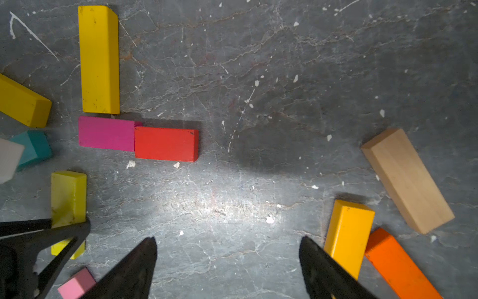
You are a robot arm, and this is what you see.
**Question:** Okay, and how long is the red block at (165, 143)? Give it in mm. Reply in plain English.
**Answer:** I'd guess 62 mm.

**Question:** Judging by the image, how wide do you think the red block at (165, 143) is? Give it in mm. Reply in plain English.
**Answer:** That'd be about 29 mm.

**Question:** Does the magenta block at (106, 133) measure less than 10 mm from side to side? Return a boolean.
**Answer:** false

**Question:** Report the depth value at the long yellow bar at (99, 60). Give it in mm. Reply in plain English.
**Answer:** 157 mm or so.

**Question:** Estimate the distance from the camera to the magenta block at (106, 133). Give it in mm. Reply in plain English.
**Answer:** Roughly 164 mm from the viewpoint.

**Question:** What's the straight distance from the long yellow bar at (99, 60) over to the red block at (165, 143)? Give it in mm. Reply in plain English.
**Answer:** That's roughly 95 mm.

**Question:** What is the distance between the camera and the amber bar at (346, 237)? Give it in mm. Reply in plain English.
**Answer:** Roughly 157 mm from the viewpoint.

